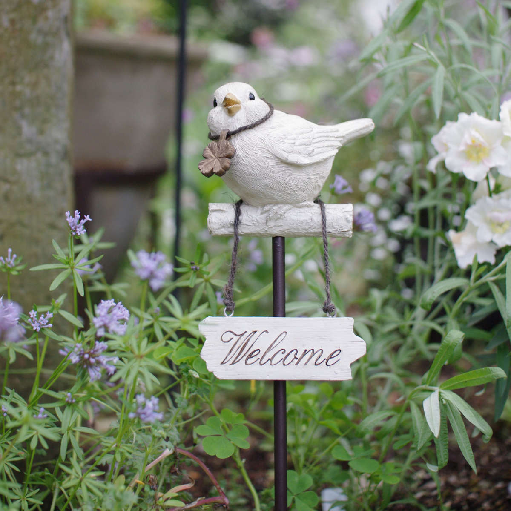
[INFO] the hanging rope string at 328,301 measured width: 0.005 m
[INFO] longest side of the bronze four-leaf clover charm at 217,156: 0.043 m
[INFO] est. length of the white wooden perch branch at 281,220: 0.131 m
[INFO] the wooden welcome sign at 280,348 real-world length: 0.140 m
